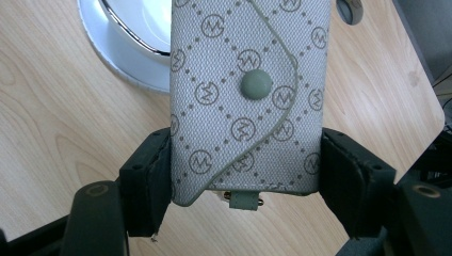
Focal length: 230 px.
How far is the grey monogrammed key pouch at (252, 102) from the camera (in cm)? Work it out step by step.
True size ≈ 5.5 cm
Edge pixels: (171, 102), (322, 102)
Apparent size = 322 − 171 = 151 px
Distance = focal length × true size / apparent size = 230 × 5.5 / 151 = 8.4 cm
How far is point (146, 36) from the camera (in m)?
0.211
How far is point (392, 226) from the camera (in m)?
0.064
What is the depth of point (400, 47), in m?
0.350
